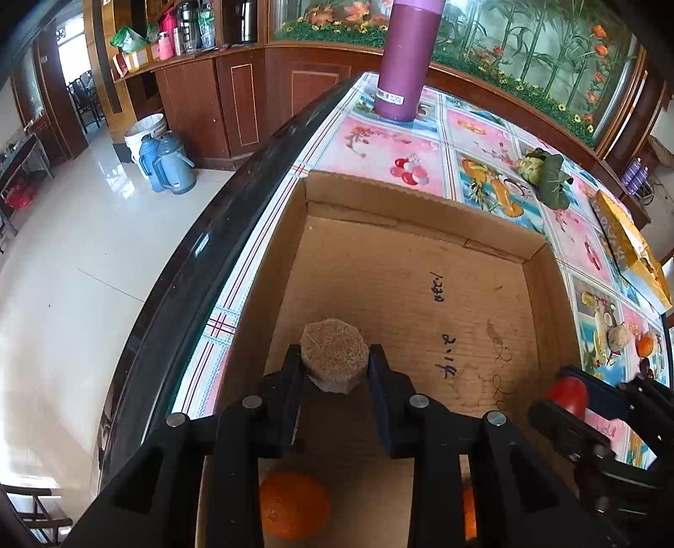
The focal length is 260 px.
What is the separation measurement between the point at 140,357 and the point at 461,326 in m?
0.210

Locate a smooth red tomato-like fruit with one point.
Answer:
[567, 396]

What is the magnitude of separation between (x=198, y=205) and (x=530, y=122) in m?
1.720

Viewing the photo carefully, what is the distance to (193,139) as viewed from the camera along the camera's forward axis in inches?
44.87

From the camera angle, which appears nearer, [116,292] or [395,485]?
[395,485]

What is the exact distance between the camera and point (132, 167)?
1.367 metres

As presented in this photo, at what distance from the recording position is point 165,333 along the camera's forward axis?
0.449ft

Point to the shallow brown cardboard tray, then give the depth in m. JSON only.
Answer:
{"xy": [421, 270], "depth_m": 0.173}

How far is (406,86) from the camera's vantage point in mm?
256

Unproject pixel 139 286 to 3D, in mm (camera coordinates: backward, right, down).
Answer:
(-935, -895, 13)

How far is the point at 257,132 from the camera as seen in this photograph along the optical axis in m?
1.197

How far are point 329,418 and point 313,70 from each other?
128.9 cm

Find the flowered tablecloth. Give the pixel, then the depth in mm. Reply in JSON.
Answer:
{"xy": [379, 139], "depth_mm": 266}

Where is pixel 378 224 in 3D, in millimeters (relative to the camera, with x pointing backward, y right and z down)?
(-187, 32, -44)

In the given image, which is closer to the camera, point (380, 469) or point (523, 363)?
point (380, 469)

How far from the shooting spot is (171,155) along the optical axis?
1.012 m

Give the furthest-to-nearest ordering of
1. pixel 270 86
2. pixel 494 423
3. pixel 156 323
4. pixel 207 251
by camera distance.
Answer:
pixel 270 86, pixel 207 251, pixel 156 323, pixel 494 423

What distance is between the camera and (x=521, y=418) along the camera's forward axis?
12.3cm

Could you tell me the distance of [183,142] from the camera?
1159 mm

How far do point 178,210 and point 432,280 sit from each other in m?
1.402
